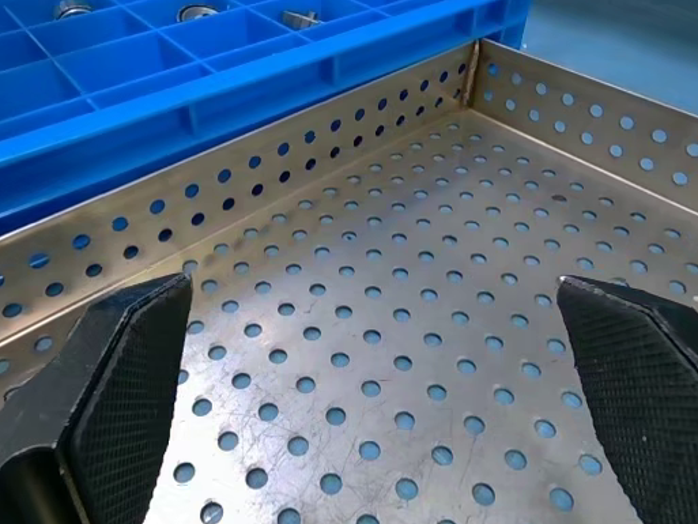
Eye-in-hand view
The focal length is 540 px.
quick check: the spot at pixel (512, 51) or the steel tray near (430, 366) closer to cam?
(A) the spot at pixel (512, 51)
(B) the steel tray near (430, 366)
(B) the steel tray near (430, 366)
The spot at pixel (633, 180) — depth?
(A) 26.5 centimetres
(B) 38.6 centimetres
(A) 26.5 centimetres
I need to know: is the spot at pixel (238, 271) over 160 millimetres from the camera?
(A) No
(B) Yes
(B) Yes
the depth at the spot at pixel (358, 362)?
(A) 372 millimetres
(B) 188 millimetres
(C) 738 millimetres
(B) 188 millimetres
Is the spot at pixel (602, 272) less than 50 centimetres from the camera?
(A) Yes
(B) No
(A) Yes
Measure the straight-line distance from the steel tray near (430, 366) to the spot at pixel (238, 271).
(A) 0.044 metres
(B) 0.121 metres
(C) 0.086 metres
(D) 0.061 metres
(C) 0.086 metres
